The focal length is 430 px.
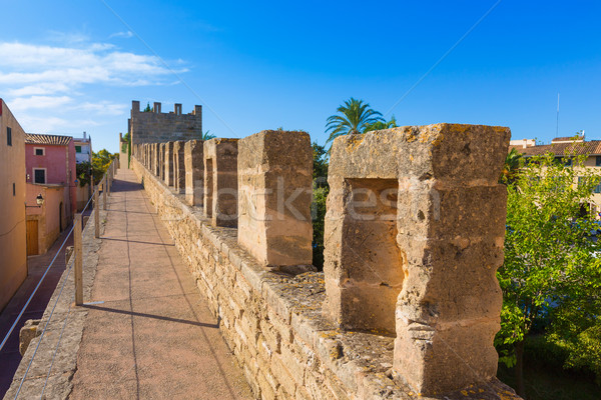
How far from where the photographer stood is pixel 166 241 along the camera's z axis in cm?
864

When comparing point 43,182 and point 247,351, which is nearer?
point 247,351

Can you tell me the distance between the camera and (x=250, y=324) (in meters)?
3.63

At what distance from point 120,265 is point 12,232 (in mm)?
12603

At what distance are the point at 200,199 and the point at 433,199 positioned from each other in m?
6.19

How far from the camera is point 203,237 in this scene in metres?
5.68

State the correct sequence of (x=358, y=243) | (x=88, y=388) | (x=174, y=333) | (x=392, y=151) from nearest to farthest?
(x=392, y=151) < (x=358, y=243) < (x=88, y=388) < (x=174, y=333)

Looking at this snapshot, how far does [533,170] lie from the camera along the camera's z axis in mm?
10570

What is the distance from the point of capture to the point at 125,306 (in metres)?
5.15

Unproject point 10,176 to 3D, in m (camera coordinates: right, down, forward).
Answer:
(-11.13, -0.90, 16.36)

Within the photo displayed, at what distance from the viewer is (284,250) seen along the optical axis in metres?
3.79

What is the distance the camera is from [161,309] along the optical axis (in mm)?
5121

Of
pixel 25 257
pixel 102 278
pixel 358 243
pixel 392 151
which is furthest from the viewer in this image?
pixel 25 257

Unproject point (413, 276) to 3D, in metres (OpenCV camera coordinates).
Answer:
(0.50, 0.34, 1.90)

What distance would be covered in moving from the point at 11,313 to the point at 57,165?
15690 millimetres

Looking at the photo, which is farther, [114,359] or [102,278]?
[102,278]

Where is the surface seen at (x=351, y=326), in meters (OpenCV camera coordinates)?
(0.29, 0.74, 2.47)

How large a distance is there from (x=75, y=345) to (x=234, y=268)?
1673mm

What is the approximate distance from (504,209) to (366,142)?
747 mm

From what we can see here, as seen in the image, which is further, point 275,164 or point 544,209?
point 544,209

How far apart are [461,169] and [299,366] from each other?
5.14ft

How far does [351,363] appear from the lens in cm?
209

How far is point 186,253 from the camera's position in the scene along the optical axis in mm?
7012
